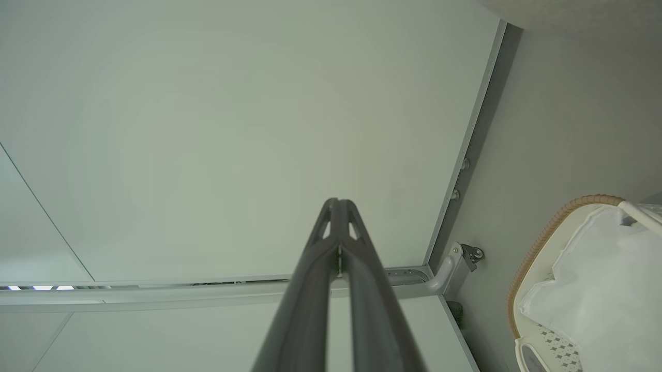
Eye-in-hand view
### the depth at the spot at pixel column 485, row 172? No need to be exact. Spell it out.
seventy-one centimetres

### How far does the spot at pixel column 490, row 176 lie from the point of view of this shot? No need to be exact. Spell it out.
sixty-nine centimetres

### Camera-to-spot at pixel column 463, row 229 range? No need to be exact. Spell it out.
eighty-two centimetres

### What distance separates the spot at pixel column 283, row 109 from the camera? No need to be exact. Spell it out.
sixty-one centimetres

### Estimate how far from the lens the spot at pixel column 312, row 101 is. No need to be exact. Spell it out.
sixty centimetres

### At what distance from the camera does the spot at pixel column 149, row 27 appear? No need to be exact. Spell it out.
forty-nine centimetres

